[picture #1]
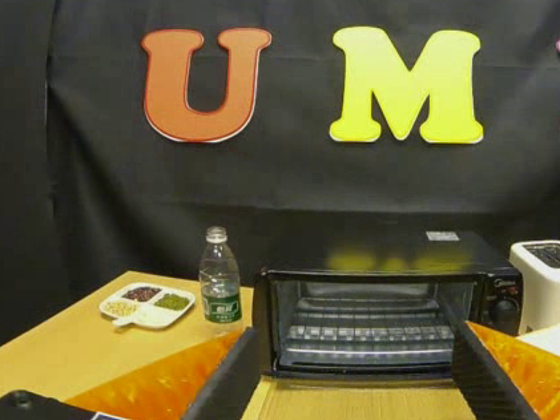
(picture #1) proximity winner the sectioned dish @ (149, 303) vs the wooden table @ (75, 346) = wooden table
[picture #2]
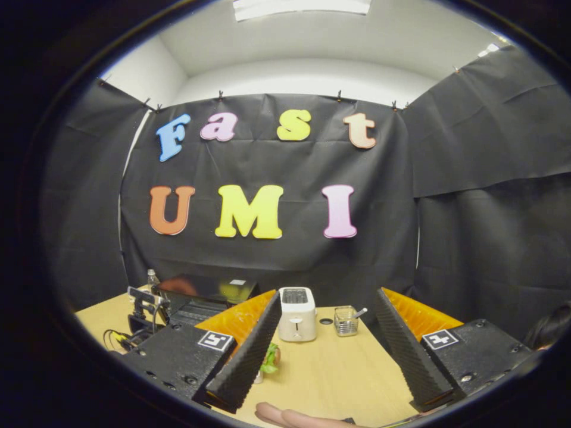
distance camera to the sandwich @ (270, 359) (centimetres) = 30.6
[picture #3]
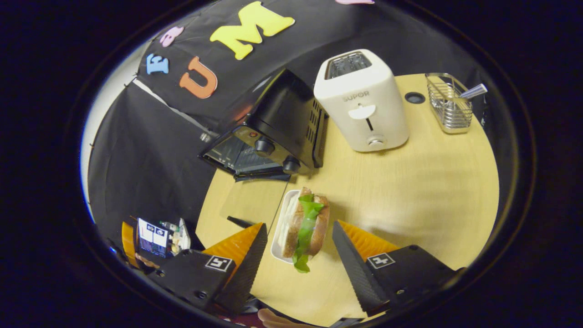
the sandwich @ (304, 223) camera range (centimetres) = 14.1
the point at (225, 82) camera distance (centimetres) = 58.6
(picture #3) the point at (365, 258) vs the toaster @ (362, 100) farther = toaster @ (362, 100)
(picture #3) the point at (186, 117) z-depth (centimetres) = 80.2
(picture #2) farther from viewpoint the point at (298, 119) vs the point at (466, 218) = point at (298, 119)
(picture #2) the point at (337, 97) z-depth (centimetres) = 103.3
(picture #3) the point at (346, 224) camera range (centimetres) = 12.9
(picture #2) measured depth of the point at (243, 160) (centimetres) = 100.6
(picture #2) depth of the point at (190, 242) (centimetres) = 92.6
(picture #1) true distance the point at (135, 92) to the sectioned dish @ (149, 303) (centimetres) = 53.3
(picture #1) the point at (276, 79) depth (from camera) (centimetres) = 88.6
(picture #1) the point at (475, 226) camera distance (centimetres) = 84.0
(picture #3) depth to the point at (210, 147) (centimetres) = 32.6
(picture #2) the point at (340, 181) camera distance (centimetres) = 96.0
